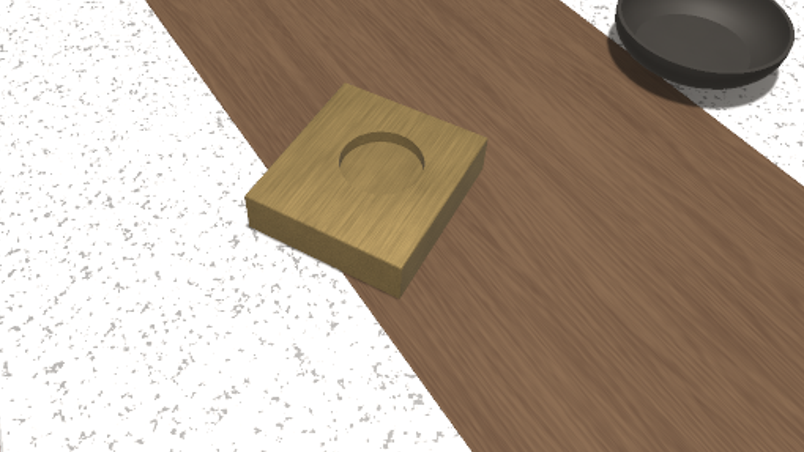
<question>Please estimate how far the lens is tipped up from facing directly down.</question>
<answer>approx. 38 degrees</answer>
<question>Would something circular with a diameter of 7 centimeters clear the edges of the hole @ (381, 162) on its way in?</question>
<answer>no</answer>
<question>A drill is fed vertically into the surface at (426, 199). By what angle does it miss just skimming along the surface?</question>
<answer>approx. 90 degrees</answer>
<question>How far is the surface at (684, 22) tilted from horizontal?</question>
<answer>approx. 1 degree</answer>
